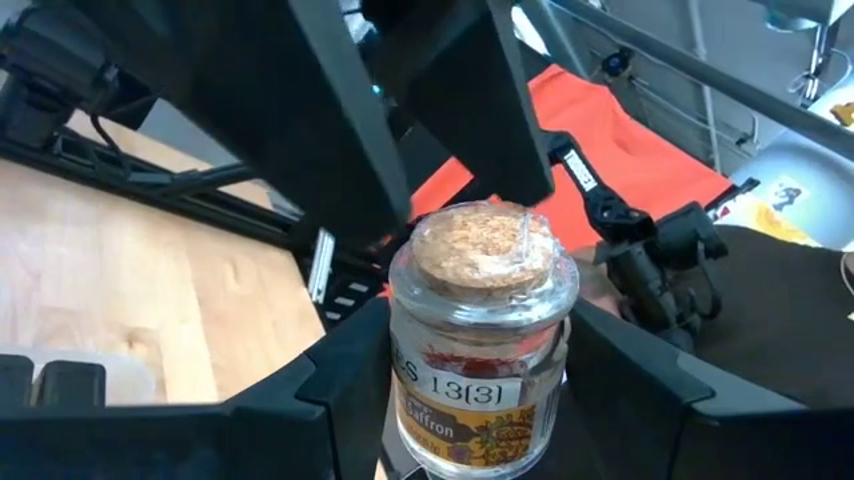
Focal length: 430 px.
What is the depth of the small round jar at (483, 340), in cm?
8.7
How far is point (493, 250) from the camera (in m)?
0.085
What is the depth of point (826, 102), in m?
2.038
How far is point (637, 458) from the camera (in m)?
0.068
